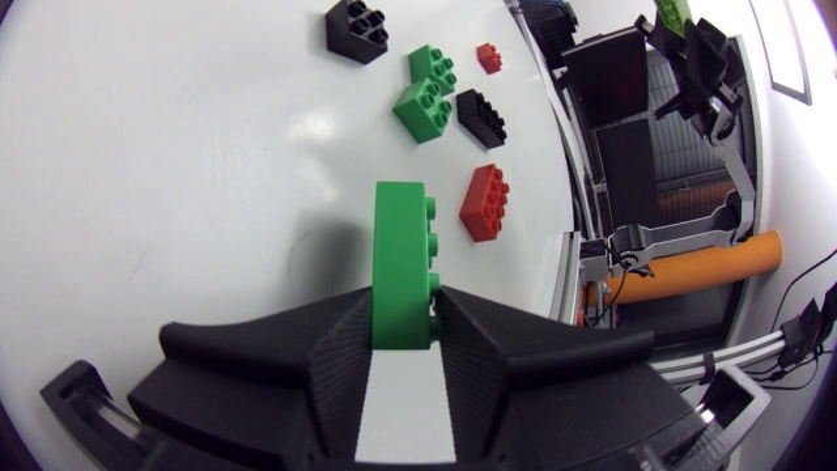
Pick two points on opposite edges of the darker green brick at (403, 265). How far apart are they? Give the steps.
Actual size ≈ 2.1 cm
Opposite edges: (373, 265), (430, 265)
Apparent size = 430 − 373 = 57 px
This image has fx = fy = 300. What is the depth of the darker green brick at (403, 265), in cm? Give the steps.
Distance = focal length × actual size / apparent size = 300 × 2.1 / 57 = 11.1 cm
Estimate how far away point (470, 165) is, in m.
0.26
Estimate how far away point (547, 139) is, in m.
0.63
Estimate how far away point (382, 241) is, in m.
0.11
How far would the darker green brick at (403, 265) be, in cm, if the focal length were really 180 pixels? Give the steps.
Distance = focal length × actual size / apparent size = 180 × 2.1 / 57 = 6.6 cm
